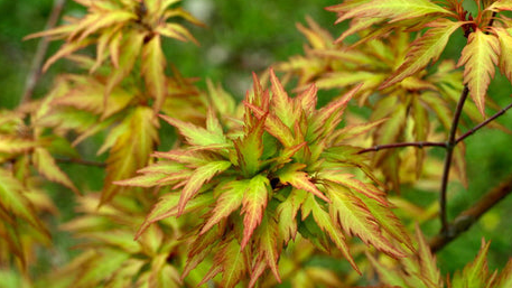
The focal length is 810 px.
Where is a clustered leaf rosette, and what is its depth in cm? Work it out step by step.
Position in the image: (270, 185)
Edges: (118, 183), (373, 185)
Size in the image = √((373 - 118)² + (185 - 183)²) = 255 px
Physical size ≈ 10.7 cm
Distance from the camera = focal length × physical size / size in the image = 810 × 10.7 / 255 = 34.0 cm
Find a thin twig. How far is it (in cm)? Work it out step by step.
Position in the image: (448, 158)
Edges: (441, 231), (464, 86)
Size in the image = √((464 - 441)² + (231 - 86)²) = 147 px
Physical size ≈ 6.9 cm
Distance from the camera = focal length × physical size / size in the image = 810 × 6.9 / 147 = 38.0 cm
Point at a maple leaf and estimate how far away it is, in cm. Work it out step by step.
Position in the image: (480, 64)
Edges: (477, 109), (481, 30)
Size in the image = √((481 - 477)² + (109 - 30)²) = 79 px
Physical size ≈ 3.1 cm
Distance from the camera = focal length × physical size / size in the image = 810 × 3.1 / 79 = 31.8 cm
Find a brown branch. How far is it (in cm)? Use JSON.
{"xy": [434, 243], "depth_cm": 44.6}
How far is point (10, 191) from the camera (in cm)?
41.7
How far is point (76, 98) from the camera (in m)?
0.43
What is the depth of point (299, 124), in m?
0.34
